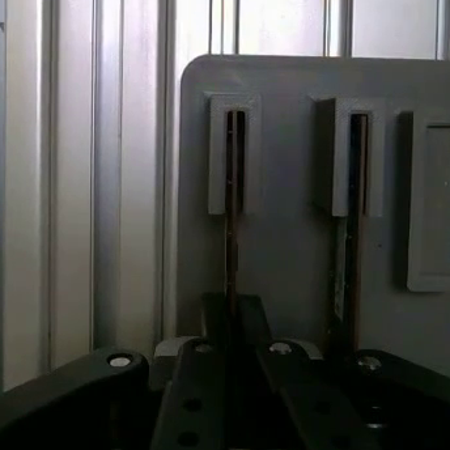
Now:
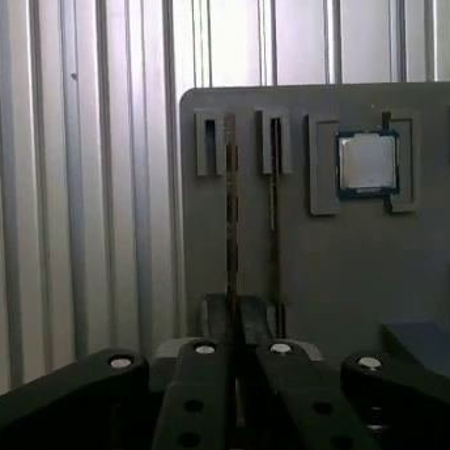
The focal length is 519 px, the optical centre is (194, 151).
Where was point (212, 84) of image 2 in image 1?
[239, 47]
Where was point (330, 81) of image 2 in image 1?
[442, 54]
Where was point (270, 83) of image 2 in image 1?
[337, 50]
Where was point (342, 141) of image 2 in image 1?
out of view
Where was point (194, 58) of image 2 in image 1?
out of view
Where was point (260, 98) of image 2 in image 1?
[326, 78]
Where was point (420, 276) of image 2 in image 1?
out of view
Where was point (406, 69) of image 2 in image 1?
out of view
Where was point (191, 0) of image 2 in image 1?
out of view
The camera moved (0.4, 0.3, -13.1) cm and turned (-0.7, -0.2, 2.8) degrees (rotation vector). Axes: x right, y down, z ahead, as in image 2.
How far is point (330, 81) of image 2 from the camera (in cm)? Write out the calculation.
In image 1: (442, 54)
Lens distortion: small
Corrected for the turn = (442, 54) rotated by (0.7, 0.2, -2.8) degrees = (440, 35)
Parallax in x = 440 - 330 = 110 px
Pixels from centre = 440 - 194 = 246 px
Depth = (focal length · move right - pixels from centre · move ahead) / parallax = (519 · 0.4 - 246 · (-13.1)) / 110 = (207.6 - (-3222.6)) / 110 = 3430.2 / 110 = 31.2 cm
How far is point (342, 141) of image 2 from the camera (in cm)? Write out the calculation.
In image 1: out of view, so can't triangulate
Estimated depth ≈ 29.0 cm
